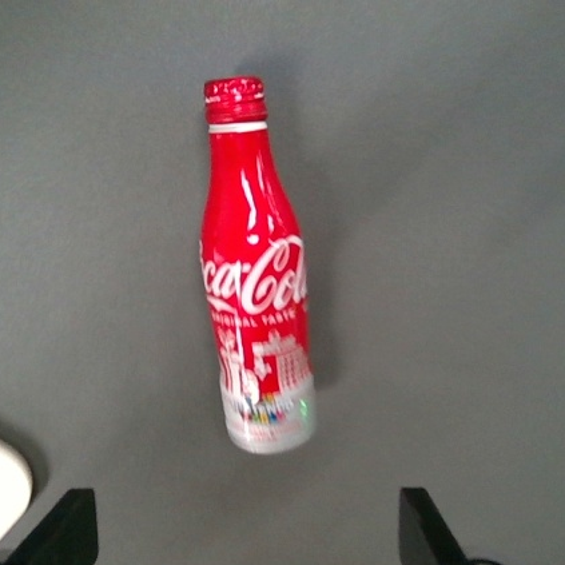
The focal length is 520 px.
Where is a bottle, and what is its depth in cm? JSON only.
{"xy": [251, 247], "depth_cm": 23.0}
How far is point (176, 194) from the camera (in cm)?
26.6
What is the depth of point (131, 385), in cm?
30.5
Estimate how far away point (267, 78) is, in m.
0.249
